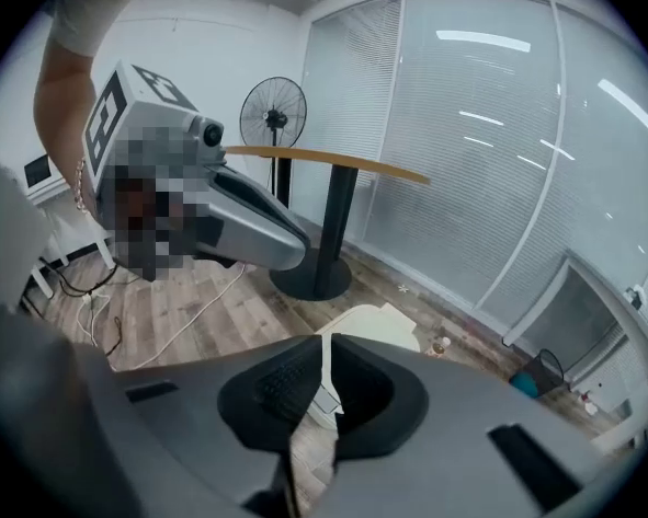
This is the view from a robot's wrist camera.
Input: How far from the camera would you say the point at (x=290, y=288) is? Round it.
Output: Roughly 38 in
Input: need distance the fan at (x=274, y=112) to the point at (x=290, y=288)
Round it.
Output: Roughly 63 in
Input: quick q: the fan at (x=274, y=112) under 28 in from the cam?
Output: No
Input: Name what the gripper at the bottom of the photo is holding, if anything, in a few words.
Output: nothing that can be clearly seen
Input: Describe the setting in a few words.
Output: an indoor room with wood-look flooring
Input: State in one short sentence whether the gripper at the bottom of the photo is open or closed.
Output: The gripper is slightly open, with a narrow gap between its jaws.
